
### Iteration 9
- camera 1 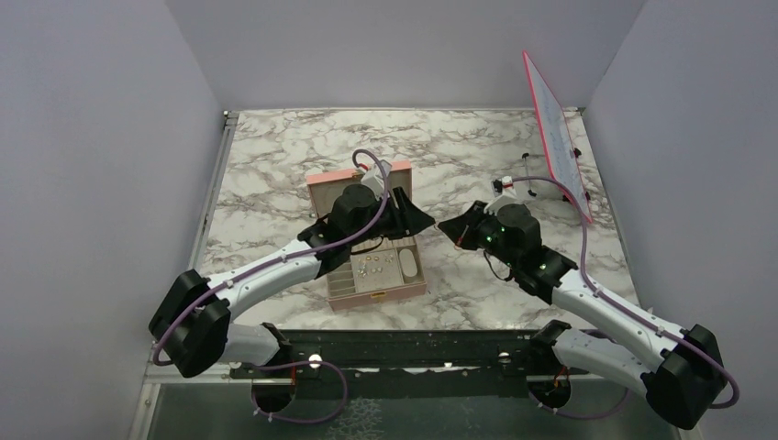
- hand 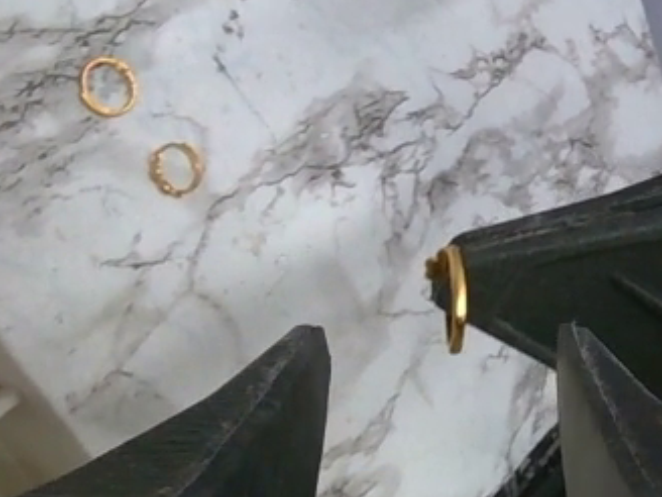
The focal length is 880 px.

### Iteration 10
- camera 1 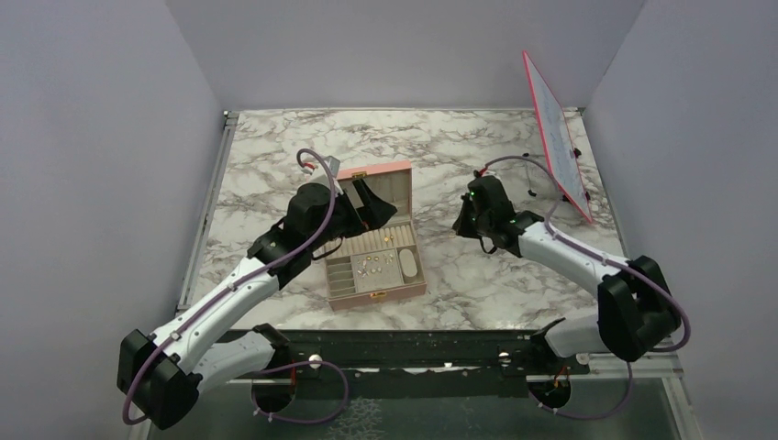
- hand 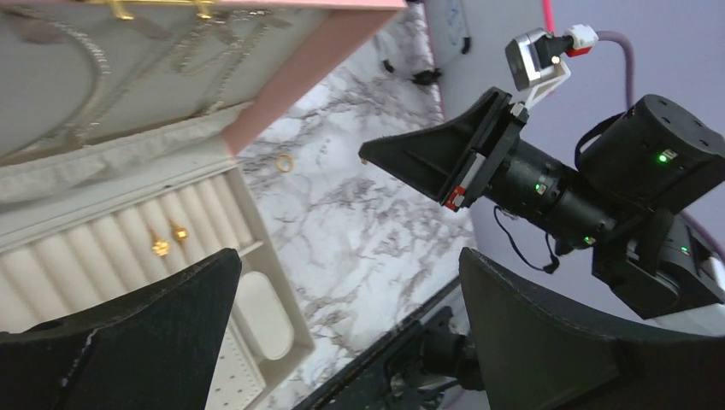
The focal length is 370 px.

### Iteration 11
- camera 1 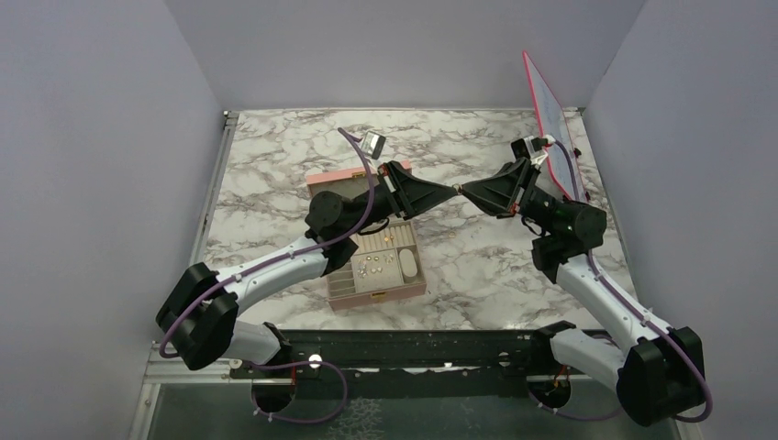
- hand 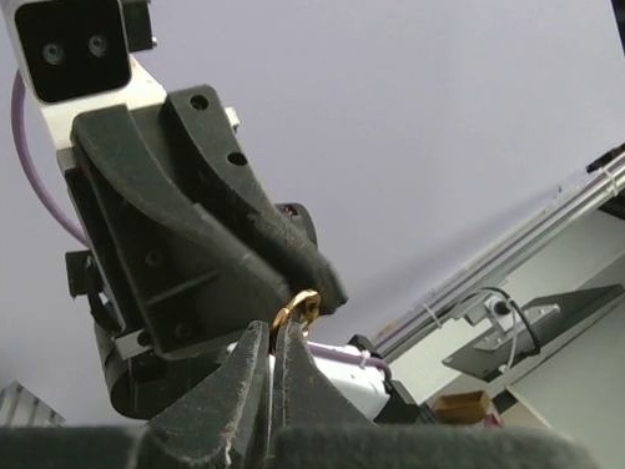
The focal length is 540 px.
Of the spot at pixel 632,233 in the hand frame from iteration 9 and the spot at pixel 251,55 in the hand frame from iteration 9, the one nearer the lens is the spot at pixel 632,233 in the hand frame from iteration 9.
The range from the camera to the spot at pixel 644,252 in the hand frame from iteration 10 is 27.1 centimetres.
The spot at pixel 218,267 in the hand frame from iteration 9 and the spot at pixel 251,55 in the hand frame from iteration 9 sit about 9.1 centimetres from each other.
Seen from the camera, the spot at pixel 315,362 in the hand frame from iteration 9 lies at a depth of 13.6 centimetres.
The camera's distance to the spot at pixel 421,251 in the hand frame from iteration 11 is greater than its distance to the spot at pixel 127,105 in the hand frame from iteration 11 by 55.8 centimetres.
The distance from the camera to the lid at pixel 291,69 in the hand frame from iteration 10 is 20.6 centimetres.
